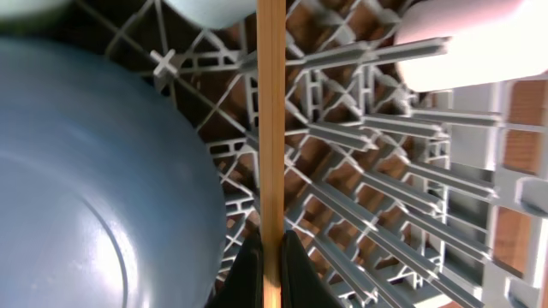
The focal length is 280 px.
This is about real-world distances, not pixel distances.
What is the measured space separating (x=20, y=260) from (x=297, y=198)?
0.597 feet

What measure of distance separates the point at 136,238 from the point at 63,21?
0.145 metres

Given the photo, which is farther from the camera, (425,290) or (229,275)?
(425,290)

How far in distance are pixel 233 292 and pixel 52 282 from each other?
9.6cm

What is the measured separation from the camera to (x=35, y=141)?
105 mm

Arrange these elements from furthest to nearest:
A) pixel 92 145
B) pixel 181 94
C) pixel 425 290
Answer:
1. pixel 425 290
2. pixel 181 94
3. pixel 92 145

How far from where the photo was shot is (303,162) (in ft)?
0.788

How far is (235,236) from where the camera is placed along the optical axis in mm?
229

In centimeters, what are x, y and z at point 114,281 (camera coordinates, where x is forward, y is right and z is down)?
(11.6, -6.6, 5.5)

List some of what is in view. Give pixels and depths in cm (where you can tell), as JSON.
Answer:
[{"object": "wooden chopstick", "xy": [270, 128]}, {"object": "blue bowl", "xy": [94, 188], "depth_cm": 11.0}]

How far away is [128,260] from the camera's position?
116 mm

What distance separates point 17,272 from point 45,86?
0.242 feet

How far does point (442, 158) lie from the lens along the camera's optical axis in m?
0.264

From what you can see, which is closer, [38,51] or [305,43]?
[38,51]

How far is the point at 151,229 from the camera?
0.396 ft

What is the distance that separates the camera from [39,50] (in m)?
0.123

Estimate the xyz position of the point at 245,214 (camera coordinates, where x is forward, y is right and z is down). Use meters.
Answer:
(0.230, -0.022, 0.051)

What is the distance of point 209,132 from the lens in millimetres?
211
